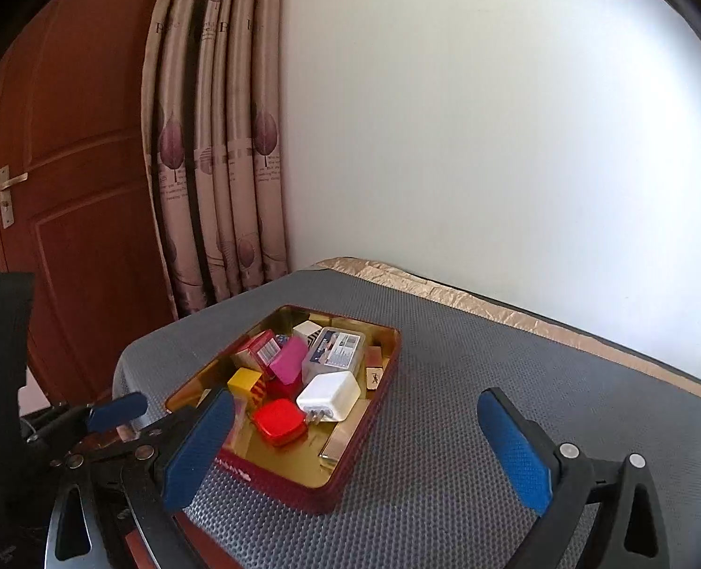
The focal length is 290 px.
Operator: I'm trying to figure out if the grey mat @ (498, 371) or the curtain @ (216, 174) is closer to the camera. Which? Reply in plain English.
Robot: The grey mat, it seems.
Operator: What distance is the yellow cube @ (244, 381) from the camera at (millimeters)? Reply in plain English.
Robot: About 285 millimetres.
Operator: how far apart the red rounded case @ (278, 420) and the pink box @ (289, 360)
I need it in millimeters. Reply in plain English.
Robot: About 75 millimetres apart.
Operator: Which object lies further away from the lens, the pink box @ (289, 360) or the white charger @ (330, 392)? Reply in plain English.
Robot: The farther one is the pink box.
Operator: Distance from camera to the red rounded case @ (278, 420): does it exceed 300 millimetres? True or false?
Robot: false
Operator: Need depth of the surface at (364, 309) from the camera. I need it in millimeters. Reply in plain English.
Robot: I'd say 511 millimetres.
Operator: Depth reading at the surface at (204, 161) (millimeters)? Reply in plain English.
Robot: Approximately 666 millimetres.
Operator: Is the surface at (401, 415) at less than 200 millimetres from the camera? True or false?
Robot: false
